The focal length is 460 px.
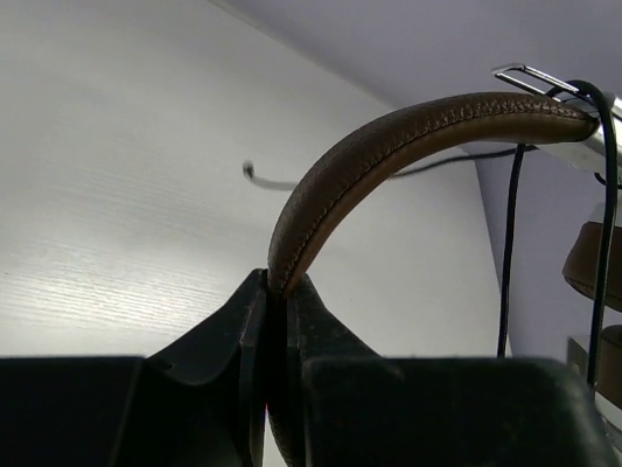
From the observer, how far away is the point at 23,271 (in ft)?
1.099

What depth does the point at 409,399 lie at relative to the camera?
32 mm

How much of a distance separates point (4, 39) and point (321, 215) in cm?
40.6

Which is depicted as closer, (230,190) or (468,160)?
(230,190)

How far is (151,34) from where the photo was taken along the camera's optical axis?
48.6cm

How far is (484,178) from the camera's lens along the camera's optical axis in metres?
0.934

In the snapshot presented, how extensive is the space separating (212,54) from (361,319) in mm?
367

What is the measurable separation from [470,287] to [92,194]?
609mm

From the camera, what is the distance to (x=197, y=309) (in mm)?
422

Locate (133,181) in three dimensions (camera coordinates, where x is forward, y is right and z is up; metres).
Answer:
(0.419, -0.165, 0.048)

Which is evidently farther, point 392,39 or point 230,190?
point 392,39

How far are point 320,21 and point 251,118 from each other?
0.632 feet

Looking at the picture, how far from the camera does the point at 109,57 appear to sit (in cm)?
44.2

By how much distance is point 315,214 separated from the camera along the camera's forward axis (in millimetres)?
118

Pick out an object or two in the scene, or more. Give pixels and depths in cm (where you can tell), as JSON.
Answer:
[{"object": "thin black cord", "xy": [508, 246]}, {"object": "brown headband", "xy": [388, 153], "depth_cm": 11.5}]

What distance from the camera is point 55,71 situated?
15.76 inches

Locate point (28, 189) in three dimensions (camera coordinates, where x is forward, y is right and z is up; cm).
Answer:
(35.5, -22.6, 3.5)

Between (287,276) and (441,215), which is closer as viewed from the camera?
(287,276)
